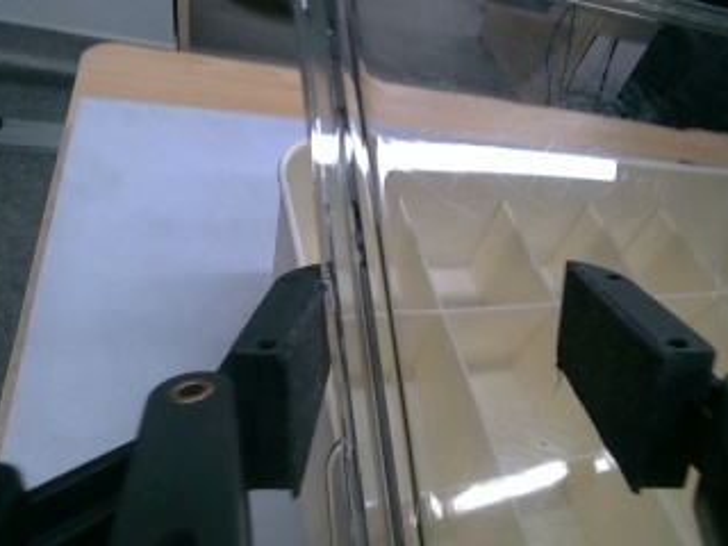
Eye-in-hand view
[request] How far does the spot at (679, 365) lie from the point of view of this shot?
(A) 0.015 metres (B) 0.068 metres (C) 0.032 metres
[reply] B
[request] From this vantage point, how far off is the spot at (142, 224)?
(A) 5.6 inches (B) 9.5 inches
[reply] B
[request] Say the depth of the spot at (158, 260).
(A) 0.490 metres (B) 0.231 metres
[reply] B
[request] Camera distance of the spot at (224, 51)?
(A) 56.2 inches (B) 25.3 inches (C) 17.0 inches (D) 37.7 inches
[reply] A
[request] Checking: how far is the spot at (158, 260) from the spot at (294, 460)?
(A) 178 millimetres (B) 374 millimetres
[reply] A
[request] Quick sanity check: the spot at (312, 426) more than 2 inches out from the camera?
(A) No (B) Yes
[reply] B
